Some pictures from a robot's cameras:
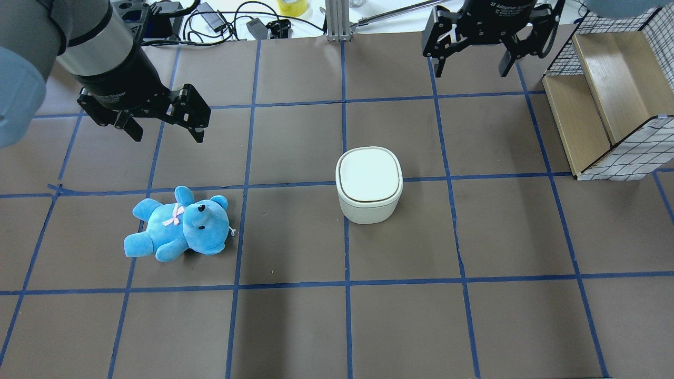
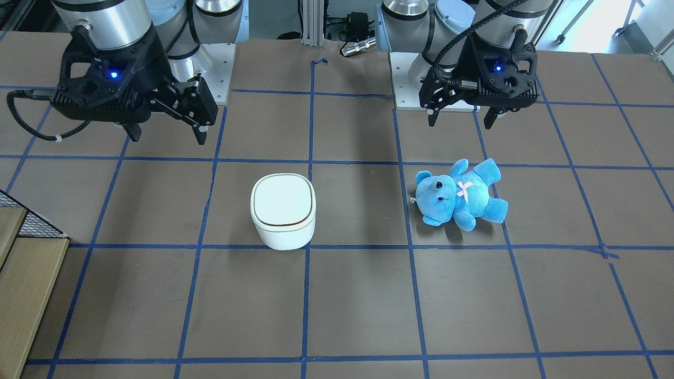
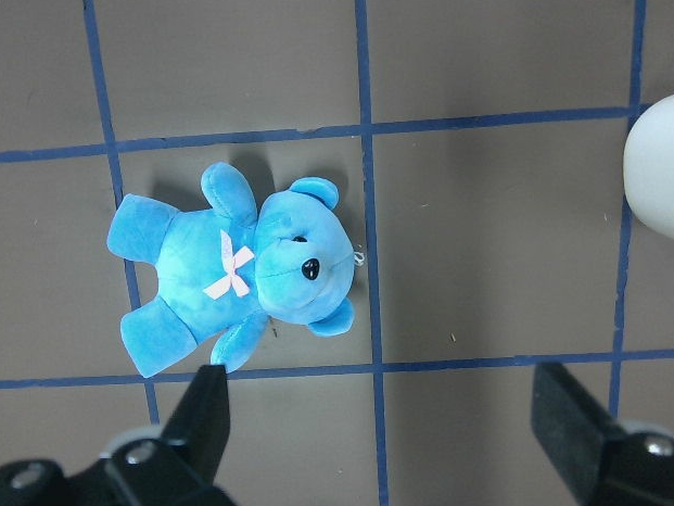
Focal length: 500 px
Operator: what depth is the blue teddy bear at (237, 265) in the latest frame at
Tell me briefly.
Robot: 0.418 meters or so.
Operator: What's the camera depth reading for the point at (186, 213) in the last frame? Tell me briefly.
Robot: Looks like 0.441 meters.
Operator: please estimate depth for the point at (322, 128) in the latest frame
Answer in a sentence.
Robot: It's 0.459 meters away.
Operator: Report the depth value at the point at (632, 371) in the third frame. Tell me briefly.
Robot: Around 0.488 meters.
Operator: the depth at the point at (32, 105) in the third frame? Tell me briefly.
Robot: Roughly 0.465 meters from the viewpoint.
